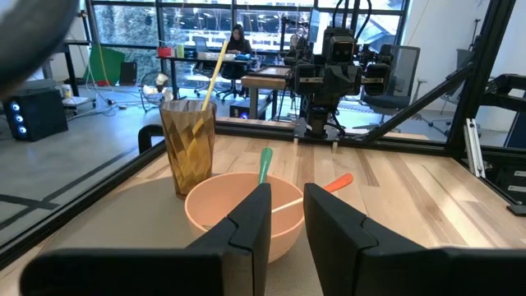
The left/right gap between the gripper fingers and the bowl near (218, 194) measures 7.7 centimetres left.
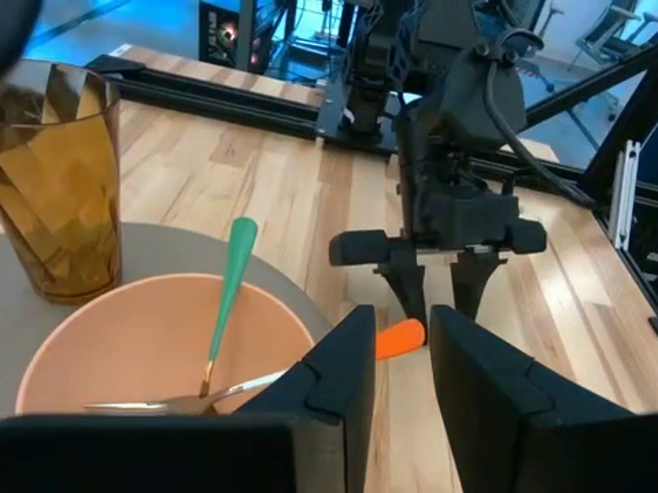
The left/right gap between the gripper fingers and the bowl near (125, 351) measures 16.1 centimetres left.
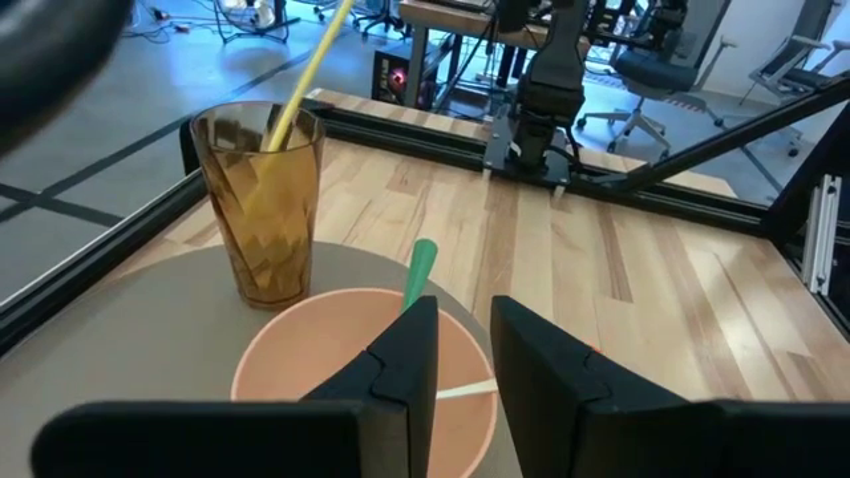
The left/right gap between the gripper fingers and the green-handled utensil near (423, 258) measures 1.4 centimetres left.
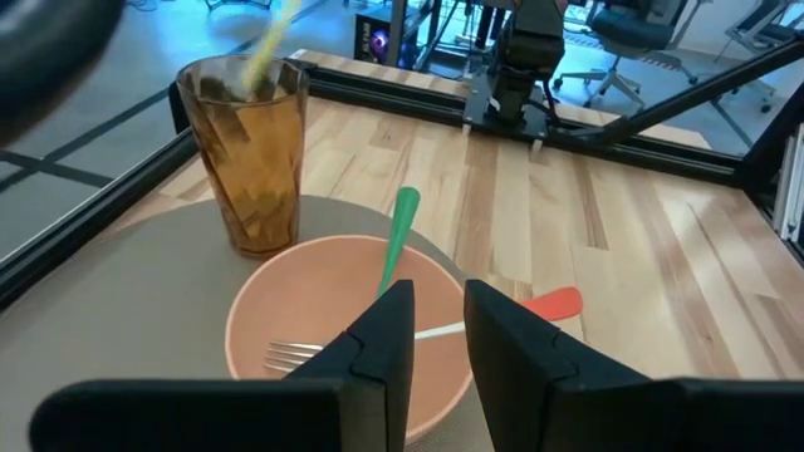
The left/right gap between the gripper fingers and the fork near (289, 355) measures 8.9 centimetres left.
